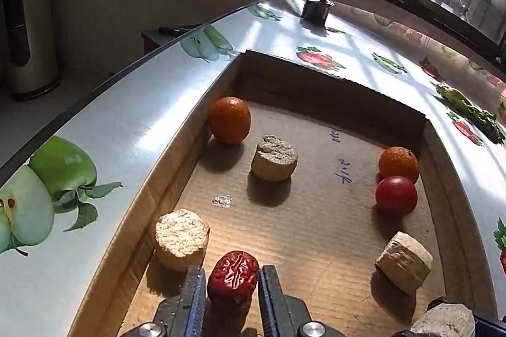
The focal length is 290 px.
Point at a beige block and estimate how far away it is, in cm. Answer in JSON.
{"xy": [183, 240], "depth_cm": 13.4}
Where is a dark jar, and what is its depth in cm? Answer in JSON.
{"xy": [317, 7], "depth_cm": 49.6}
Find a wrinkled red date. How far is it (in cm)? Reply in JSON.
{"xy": [232, 281], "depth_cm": 11.7}
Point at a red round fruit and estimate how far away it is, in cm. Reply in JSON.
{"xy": [396, 195], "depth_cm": 17.1}
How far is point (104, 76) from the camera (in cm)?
160.3
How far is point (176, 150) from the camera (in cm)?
15.6
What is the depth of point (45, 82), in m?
1.422
